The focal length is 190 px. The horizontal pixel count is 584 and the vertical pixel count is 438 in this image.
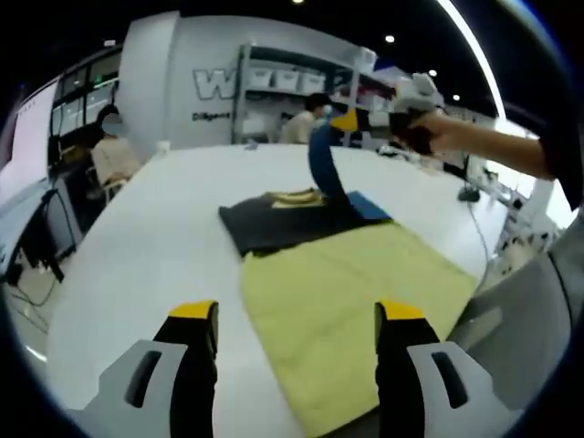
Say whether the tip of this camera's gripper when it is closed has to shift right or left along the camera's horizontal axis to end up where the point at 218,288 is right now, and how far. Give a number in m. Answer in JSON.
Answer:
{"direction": "left", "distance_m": 0.094}

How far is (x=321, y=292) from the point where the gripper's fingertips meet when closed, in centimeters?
12.0

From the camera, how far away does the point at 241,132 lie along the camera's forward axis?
199.5cm

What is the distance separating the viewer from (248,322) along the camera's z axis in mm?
184

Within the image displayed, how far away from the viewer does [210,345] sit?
7.1 cm

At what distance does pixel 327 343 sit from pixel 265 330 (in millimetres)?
66

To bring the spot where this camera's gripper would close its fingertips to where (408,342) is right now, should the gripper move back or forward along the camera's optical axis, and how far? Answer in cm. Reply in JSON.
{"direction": "back", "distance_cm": 6.3}

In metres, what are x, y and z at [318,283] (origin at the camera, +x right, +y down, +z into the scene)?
(0.028, 0.084, 0.243)

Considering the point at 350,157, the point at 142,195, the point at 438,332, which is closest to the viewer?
the point at 438,332

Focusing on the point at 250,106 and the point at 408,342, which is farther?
the point at 250,106

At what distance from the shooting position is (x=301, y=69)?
2.329 meters

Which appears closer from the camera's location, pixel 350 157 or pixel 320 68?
pixel 350 157

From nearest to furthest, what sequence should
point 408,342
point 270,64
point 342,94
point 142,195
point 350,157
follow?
point 408,342 < point 142,195 < point 350,157 < point 270,64 < point 342,94

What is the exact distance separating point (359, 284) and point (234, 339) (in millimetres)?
176

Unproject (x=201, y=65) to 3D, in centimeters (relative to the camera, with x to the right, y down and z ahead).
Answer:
(-128.8, -207.5, 175.7)

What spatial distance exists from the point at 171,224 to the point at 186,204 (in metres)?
0.084

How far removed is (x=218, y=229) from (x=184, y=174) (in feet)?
1.185

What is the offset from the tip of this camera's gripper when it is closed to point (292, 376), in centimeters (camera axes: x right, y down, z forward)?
(-0.1, 9.5, 1.2)

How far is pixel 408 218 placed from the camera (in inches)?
17.59

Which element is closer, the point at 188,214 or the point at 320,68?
the point at 188,214

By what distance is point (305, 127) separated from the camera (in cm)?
162.9

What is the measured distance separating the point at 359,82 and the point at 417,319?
3.511 m

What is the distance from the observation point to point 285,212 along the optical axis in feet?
1.285

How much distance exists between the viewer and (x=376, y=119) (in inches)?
9.72

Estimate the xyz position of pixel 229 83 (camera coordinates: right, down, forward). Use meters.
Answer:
(-0.928, -1.873, 2.088)

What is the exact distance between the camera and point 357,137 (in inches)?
100.92

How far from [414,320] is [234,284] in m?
0.208
